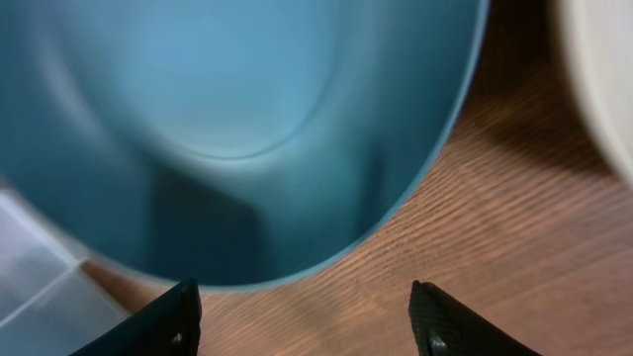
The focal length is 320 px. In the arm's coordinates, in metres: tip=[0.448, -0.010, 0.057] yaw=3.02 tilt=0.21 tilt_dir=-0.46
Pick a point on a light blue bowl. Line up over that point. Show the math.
Light blue bowl: pixel (225, 128)
Going straight down, the gripper lands at: (341, 200)
Error right in the picture ≈ -0.058 m
Error up in the picture ≈ 0.034 m
Picture right, in the arm's axes = (cos(yaw), sin(yaw)) = (cos(3.02), sin(3.02)) = (-0.993, 0.121)
Picture up, in the arm's axes = (-sin(yaw), cos(yaw)) = (-0.121, -0.993)
Move = error right * picture right + error up * picture up = -0.058 * (-0.993, 0.121) + 0.034 * (-0.121, -0.993) = (0.053, -0.041) m
Goal = tip + move = (0.448, -0.010) + (0.053, -0.041) = (0.501, -0.051) m
Distance to move = sqrt(0.053^2 + (-0.041)^2) = 0.067 m
Lined up before the move (within 0.02 m)? 0.067 >= 0.02, so no
